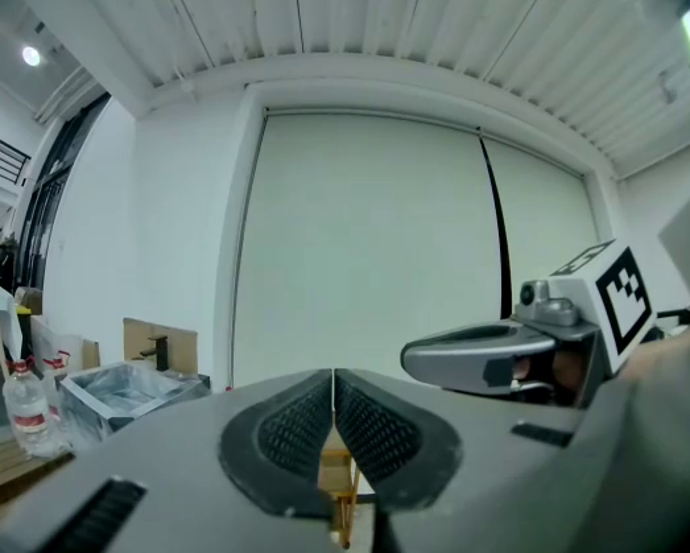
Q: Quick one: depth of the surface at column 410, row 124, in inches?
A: 49.6
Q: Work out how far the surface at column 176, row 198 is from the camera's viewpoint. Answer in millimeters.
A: 902
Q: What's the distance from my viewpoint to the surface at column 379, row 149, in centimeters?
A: 120.4
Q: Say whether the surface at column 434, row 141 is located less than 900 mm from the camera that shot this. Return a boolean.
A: False
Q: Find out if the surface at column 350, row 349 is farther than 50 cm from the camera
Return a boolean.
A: True
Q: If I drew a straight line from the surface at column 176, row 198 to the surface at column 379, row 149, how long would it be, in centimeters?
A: 134.1
